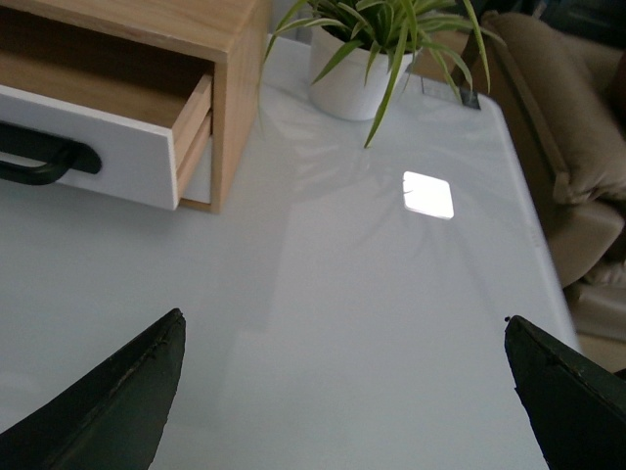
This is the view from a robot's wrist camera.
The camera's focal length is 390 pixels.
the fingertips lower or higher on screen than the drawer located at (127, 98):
lower
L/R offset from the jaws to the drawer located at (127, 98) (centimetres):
left by 19.0
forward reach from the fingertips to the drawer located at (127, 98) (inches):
12.6
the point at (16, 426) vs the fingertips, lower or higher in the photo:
lower
